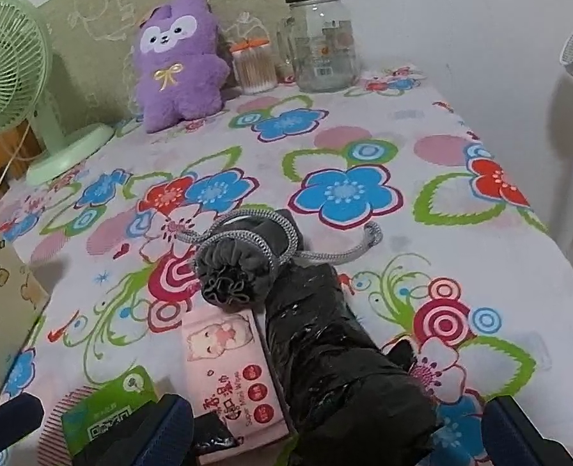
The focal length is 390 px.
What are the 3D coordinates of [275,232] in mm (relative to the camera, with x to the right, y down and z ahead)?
(-6, 0, 199)

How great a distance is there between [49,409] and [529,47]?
0.794 meters

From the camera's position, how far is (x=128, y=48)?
0.595 m

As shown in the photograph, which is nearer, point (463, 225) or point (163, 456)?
point (163, 456)

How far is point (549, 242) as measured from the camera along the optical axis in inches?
7.79

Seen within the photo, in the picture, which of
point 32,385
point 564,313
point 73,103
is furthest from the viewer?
point 73,103

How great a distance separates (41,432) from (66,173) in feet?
1.469

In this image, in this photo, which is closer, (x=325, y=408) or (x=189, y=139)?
(x=325, y=408)

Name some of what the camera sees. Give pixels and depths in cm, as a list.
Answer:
- black roll [340,360]: 13.4 cm

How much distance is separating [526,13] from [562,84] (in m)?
0.158

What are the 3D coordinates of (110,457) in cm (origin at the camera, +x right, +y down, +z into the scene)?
(-4.4, 5.0, 7.5)

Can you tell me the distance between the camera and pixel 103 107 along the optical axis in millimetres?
658

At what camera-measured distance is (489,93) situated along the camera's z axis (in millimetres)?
608

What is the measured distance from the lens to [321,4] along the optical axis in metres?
0.428

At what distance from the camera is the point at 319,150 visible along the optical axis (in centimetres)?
34.9

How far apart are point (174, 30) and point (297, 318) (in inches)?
19.87

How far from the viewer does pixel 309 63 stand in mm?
472

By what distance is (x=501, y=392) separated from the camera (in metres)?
0.136
